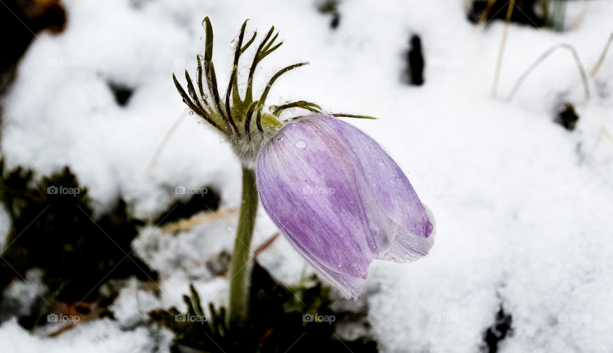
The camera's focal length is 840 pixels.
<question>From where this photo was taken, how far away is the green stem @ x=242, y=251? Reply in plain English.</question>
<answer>The green stem @ x=242, y=251 sits 20.3 cm from the camera.</answer>
